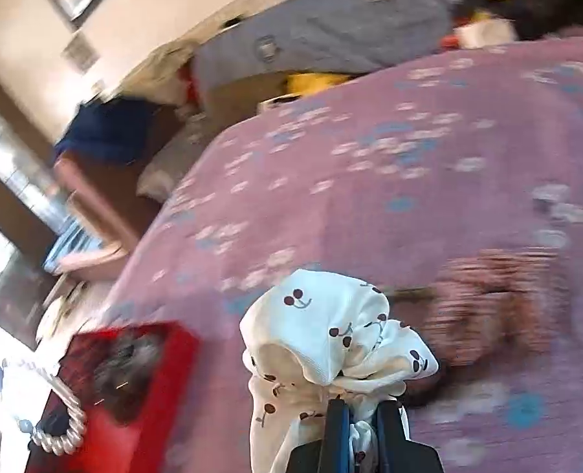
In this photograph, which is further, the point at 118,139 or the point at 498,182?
the point at 118,139

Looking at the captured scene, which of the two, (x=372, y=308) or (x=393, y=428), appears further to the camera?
(x=372, y=308)

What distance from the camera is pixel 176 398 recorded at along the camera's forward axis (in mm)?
334

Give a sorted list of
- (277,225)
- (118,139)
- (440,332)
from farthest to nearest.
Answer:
(118,139)
(277,225)
(440,332)

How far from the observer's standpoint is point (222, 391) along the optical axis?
31.7cm

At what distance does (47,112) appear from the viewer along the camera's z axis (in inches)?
121.12

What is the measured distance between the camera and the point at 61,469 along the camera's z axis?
1.174 ft

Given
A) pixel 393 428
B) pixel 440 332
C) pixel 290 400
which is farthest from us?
pixel 440 332

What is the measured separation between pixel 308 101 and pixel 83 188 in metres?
1.510

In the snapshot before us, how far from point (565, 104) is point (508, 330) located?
0.294 metres

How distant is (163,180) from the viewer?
5.824 ft

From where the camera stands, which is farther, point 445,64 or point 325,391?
point 445,64

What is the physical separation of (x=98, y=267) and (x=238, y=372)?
2.571m

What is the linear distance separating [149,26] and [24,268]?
233.9cm

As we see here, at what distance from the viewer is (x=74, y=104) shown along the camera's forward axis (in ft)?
9.547

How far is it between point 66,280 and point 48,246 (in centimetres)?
59.5

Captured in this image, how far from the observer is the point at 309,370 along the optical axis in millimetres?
108

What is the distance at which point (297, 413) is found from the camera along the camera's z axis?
111 millimetres

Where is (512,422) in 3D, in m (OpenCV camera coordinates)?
(0.122, 0.101, 0.178)

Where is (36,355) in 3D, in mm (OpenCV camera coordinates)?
(-2307, 906, 2882)

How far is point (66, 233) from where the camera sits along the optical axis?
288.8 centimetres

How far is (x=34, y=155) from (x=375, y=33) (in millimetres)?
3294

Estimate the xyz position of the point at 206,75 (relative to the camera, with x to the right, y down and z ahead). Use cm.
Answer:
(-46.6, -85.1, 194.5)
